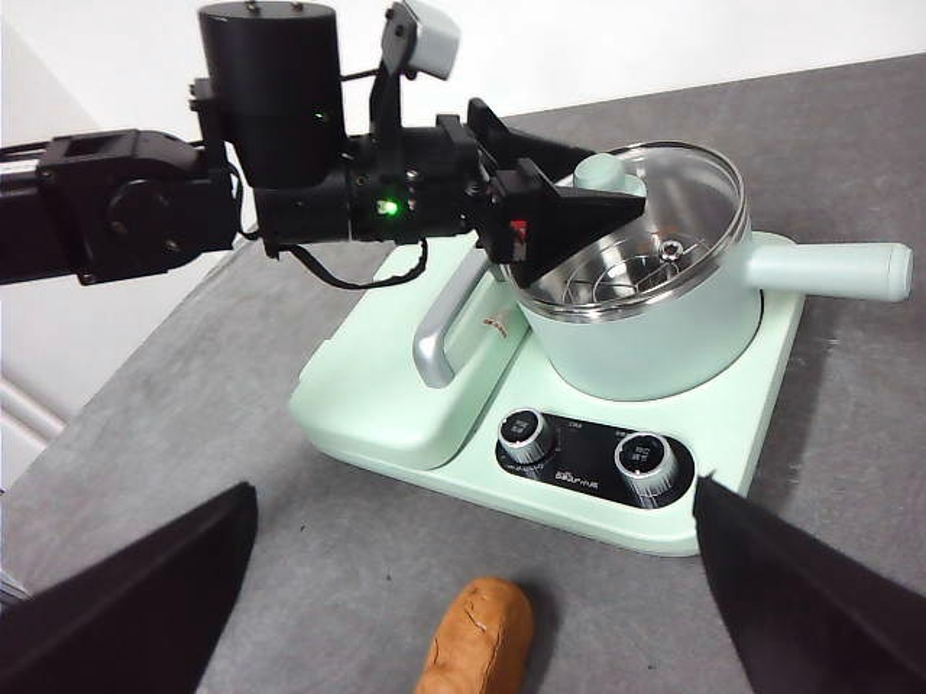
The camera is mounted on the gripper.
(1) How far must I translate sideways so my jaws align with the pot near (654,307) (m)? Answer in a sentence.
Solution: Relative to the jaws, the side-to-side position of the pot is 0.101 meters to the right.
(2) With 0.5 meters more along my pointing direction, would I still be short of the pot? (Y/N)
Solution: N
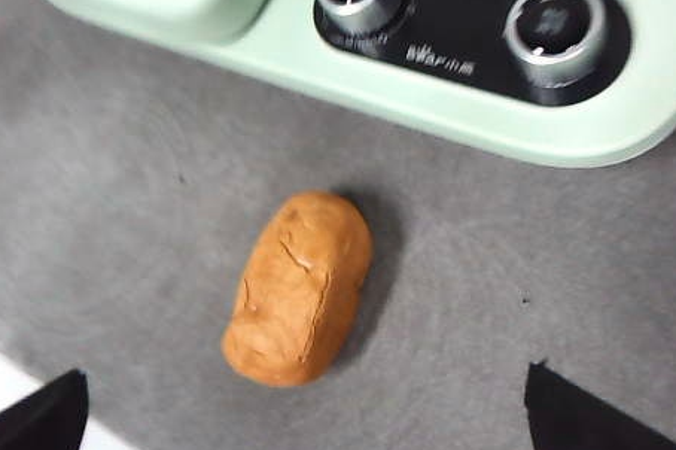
(3) With 0.24 meters more along my pointing direction, would I still be short of the orange-brown potato? (Y/N)
Solution: N
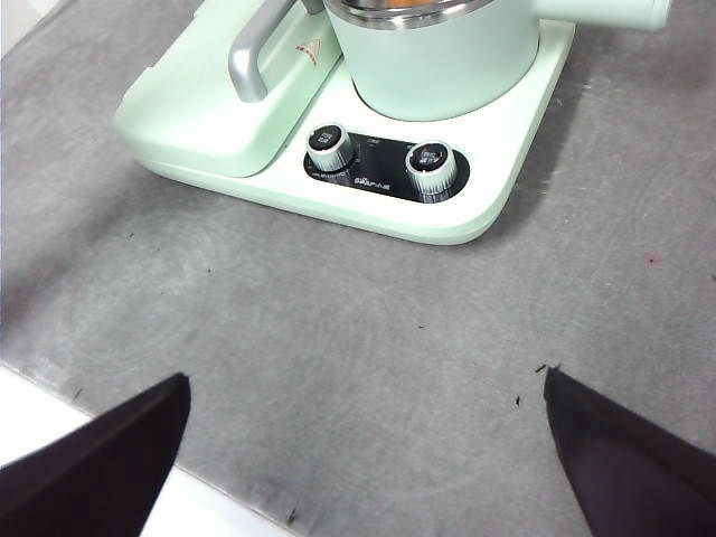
(4) With 0.2 meters more along my pointing direction, would I still be short of the pot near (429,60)? (Y/N)
Solution: Y
